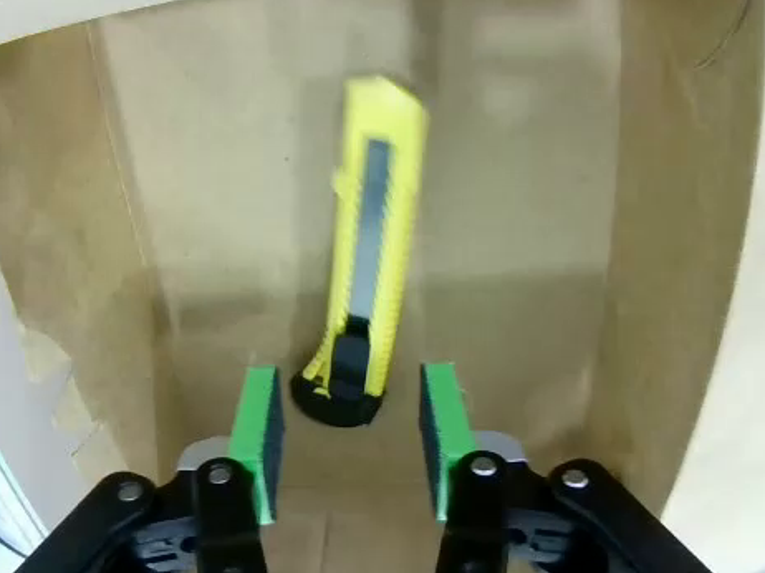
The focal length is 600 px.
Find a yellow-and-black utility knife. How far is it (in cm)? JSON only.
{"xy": [371, 255], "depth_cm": 20.0}
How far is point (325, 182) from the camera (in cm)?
20.9
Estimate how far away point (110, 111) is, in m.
0.20
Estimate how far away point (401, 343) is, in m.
0.24
